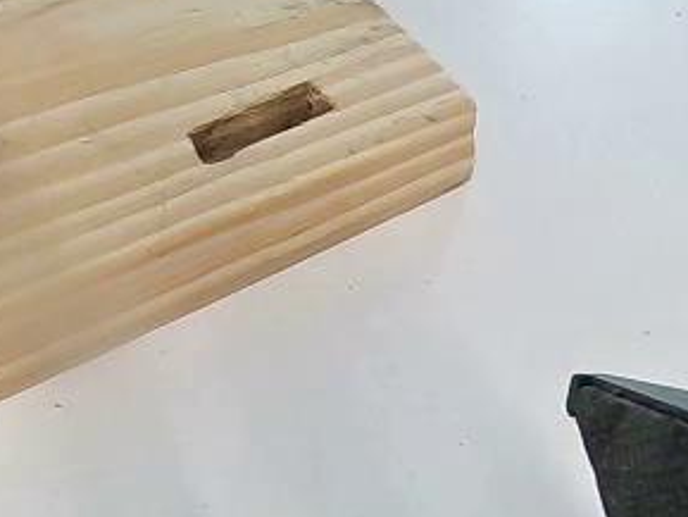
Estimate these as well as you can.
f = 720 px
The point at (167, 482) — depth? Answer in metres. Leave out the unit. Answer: 0.159
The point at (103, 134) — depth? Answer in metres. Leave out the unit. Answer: 0.192
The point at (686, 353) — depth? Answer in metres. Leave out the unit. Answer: 0.180
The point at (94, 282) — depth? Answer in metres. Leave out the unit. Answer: 0.166
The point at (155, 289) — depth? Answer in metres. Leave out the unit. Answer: 0.177
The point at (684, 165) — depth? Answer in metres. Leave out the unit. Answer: 0.218
